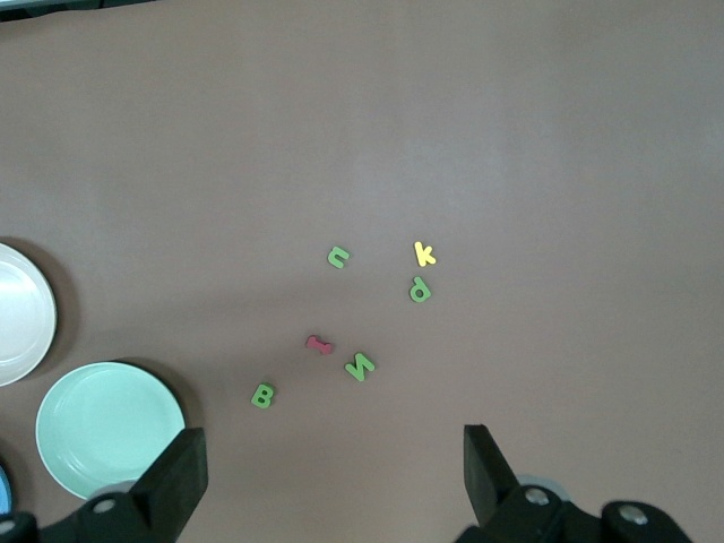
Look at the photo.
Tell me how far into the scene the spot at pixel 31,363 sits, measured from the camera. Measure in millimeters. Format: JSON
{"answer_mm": 575}
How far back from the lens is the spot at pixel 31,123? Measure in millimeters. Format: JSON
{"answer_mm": 569}
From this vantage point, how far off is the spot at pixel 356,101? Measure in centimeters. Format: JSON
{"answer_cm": 56.9}
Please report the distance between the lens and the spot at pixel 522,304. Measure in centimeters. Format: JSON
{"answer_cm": 59.6}
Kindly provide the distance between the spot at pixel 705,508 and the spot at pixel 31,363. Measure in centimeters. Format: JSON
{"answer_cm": 95.9}
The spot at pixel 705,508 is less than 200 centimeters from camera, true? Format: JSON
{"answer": true}
